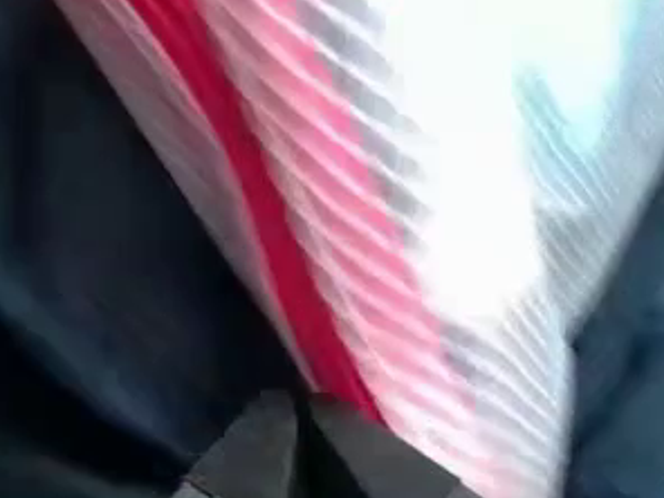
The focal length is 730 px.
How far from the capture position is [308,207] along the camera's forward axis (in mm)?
91

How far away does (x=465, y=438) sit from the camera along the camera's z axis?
108mm

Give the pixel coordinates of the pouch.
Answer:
(404, 149)

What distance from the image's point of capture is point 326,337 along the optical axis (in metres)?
0.097

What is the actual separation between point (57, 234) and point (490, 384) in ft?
0.216

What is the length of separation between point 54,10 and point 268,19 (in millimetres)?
34

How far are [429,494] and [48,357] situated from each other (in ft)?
0.181

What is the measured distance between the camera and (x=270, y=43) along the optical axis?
84mm

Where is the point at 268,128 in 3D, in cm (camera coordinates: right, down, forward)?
(-0.8, -1.4, 8.8)

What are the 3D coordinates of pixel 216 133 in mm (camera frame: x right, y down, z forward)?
(-14, -14, 89)

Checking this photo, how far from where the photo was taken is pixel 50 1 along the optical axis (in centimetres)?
9.6

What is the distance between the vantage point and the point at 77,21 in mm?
94

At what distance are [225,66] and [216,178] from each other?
1.5cm

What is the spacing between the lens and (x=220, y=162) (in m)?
0.091

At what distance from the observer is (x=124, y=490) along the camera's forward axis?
0.344 feet

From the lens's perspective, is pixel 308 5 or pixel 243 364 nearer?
pixel 308 5
